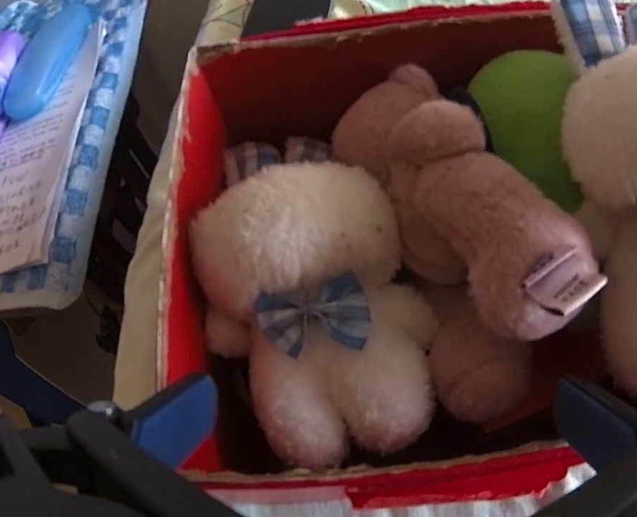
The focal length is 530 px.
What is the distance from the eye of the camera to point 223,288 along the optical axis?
18.8cm

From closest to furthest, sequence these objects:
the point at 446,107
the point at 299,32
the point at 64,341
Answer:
the point at 446,107
the point at 299,32
the point at 64,341

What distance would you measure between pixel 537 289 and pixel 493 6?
0.15 metres

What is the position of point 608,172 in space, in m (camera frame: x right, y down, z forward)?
(0.088, -0.026, 0.144)

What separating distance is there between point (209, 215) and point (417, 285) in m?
0.09

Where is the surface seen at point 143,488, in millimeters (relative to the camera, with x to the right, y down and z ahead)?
(-27, 34, 71)

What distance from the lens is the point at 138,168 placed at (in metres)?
0.67

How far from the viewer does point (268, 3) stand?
430mm

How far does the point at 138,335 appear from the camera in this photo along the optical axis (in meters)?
0.32

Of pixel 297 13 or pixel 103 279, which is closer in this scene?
pixel 297 13

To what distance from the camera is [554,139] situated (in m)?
0.19

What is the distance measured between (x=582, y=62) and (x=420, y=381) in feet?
0.47

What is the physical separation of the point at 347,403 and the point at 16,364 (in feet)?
2.59

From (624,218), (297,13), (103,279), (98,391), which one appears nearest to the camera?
(624,218)

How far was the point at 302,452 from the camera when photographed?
181mm

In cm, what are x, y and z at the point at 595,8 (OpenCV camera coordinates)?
(11.1, -10.4, 17.9)

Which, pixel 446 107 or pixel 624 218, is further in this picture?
pixel 446 107

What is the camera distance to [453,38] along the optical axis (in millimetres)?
225

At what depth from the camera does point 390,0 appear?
425 millimetres

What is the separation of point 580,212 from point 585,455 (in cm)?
9.8

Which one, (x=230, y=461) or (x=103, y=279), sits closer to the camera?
(x=230, y=461)

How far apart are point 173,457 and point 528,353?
131 millimetres

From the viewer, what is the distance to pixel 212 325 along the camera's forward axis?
0.659ft
